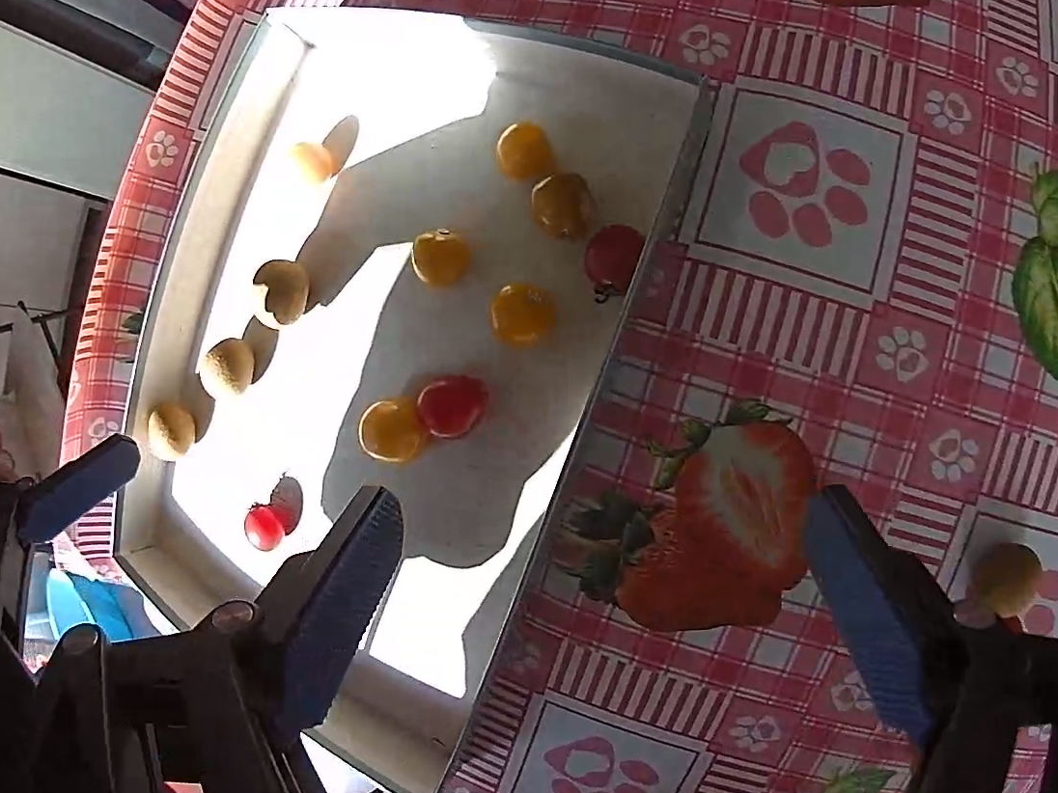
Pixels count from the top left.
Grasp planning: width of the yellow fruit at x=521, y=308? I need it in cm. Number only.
2.2

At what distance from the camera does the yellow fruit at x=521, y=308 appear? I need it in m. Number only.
0.194

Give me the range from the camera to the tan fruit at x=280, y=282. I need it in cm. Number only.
21.0

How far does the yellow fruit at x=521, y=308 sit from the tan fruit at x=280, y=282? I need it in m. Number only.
0.103

